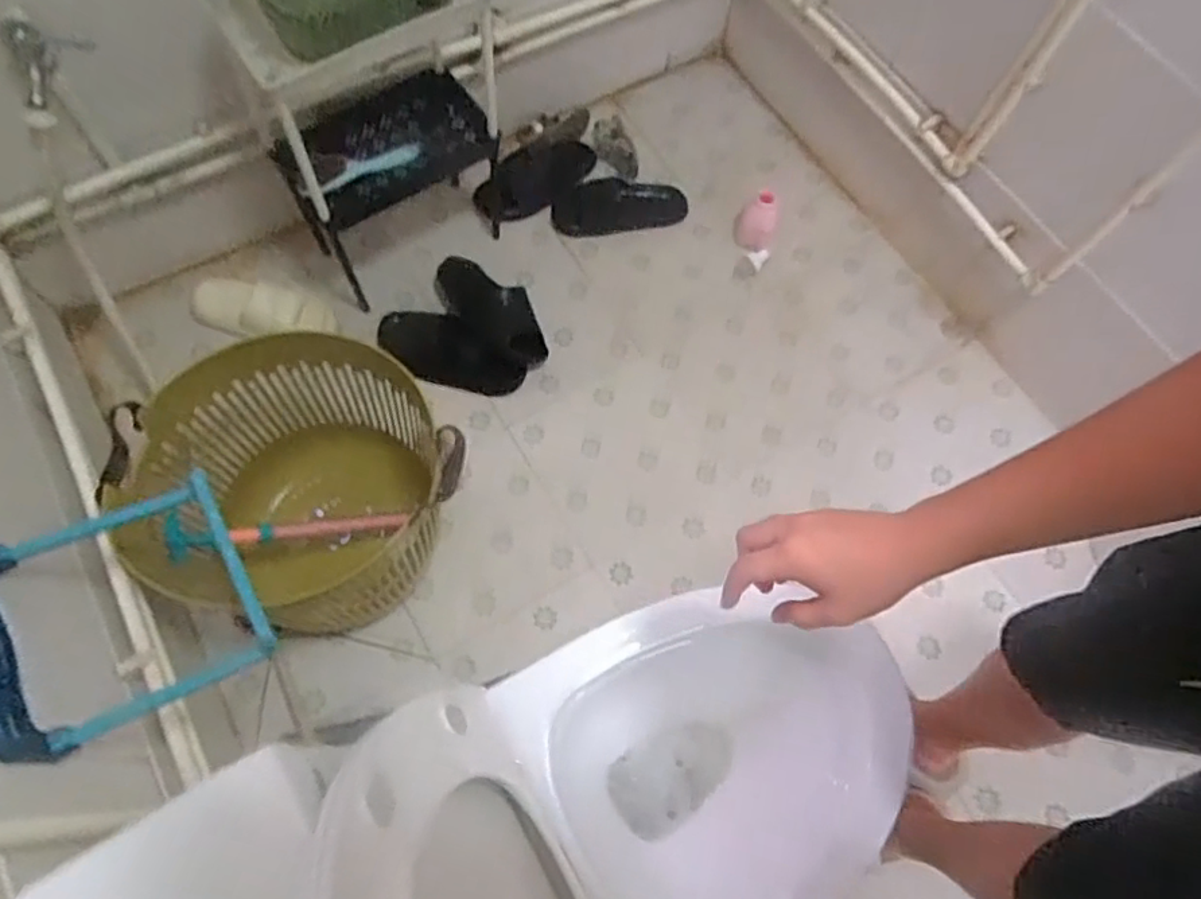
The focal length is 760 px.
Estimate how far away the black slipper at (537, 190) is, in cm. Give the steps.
Edges: (478, 213), (589, 145)
True size across the line of sight ≈ 24.9 cm
Size in the image = sqrt((589 - 478)^2 + (213 - 145)^2) = 130 px
Distance = focal length * true size / size in the image = 760 * 24.9 / 130 = 145.6 cm
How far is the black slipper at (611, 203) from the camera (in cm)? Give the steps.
Edges: (550, 216), (685, 195)
True size across the line of sight ≈ 26.7 cm
Size in the image = sqrt((685 - 550)^2 + (216 - 195)^2) = 137 px
Distance = focal length * true size / size in the image = 760 * 26.7 / 137 = 148.1 cm
